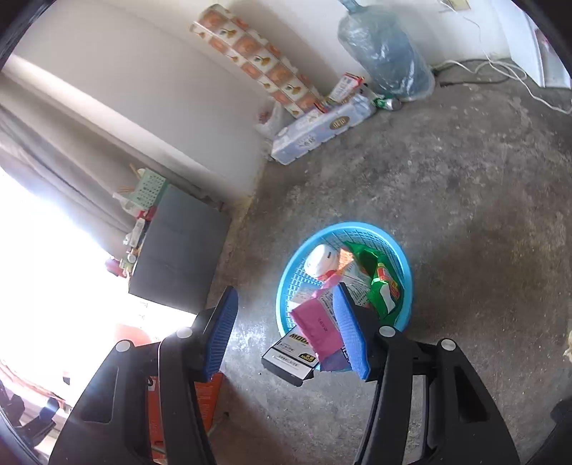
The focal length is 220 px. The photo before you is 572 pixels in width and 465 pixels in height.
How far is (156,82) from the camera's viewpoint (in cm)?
74.9

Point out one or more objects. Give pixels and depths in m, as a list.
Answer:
- green wrapper [384, 286]: 0.266 m
- basket [406, 265]: 0.271 m
- black box [291, 352]: 0.294 m

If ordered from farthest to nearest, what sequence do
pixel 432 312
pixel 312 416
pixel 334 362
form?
pixel 312 416, pixel 432 312, pixel 334 362

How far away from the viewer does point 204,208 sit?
3.573ft

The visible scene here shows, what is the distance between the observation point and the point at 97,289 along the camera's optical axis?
1387 mm

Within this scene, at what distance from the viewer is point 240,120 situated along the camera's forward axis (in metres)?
1.09

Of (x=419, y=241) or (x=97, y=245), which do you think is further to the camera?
(x=97, y=245)

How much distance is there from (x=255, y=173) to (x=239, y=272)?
0.55 m

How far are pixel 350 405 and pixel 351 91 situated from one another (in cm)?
105.7

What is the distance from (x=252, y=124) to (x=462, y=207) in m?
1.12

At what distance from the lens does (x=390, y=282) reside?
27.5 cm

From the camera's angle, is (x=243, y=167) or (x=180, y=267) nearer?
(x=180, y=267)

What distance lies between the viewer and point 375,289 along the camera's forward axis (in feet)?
0.89

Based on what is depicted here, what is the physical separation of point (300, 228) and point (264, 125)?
630 millimetres

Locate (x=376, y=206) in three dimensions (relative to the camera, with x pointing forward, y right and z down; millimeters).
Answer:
(600, 269, -88)

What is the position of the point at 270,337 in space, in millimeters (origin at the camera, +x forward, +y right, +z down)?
(674, -43, 332)

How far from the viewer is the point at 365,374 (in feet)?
0.21

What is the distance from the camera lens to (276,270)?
786mm
